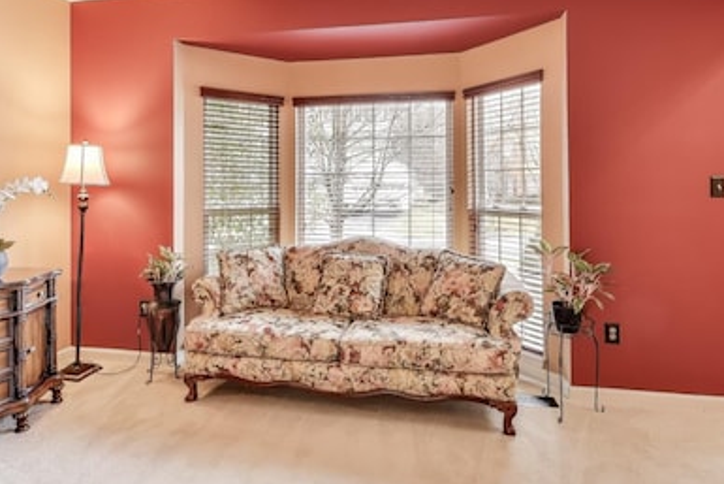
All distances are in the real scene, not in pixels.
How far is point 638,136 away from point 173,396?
11.1 feet

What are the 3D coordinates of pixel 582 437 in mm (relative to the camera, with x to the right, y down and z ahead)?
(1175, 1035, 2687)

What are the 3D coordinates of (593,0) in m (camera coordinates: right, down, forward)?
(1.47, -1.53, 3.01)

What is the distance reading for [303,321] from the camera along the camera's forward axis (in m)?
3.17

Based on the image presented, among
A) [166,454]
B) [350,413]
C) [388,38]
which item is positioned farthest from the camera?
[388,38]

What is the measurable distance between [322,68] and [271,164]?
3.03 ft

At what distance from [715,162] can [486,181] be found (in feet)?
4.73

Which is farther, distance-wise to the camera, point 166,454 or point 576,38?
point 576,38

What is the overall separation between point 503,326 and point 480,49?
7.13 feet

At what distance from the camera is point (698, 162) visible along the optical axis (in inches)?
116

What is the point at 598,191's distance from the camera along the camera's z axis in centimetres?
309

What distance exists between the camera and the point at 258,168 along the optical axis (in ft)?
13.3

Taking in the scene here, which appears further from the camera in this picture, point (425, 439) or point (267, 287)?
point (267, 287)

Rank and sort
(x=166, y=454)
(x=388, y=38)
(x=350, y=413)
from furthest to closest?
(x=388, y=38), (x=350, y=413), (x=166, y=454)

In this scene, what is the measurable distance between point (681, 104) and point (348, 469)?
2836 mm

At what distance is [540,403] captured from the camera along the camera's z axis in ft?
10.2

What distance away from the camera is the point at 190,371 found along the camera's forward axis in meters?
3.10

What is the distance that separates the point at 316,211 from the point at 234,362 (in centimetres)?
156

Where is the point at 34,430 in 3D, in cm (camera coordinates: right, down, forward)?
(-181, 103, 275)

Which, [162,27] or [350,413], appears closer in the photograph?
[350,413]

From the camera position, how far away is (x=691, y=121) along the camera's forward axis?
2.94 meters

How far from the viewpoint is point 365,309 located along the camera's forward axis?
10.7 feet

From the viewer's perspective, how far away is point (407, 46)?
3706mm
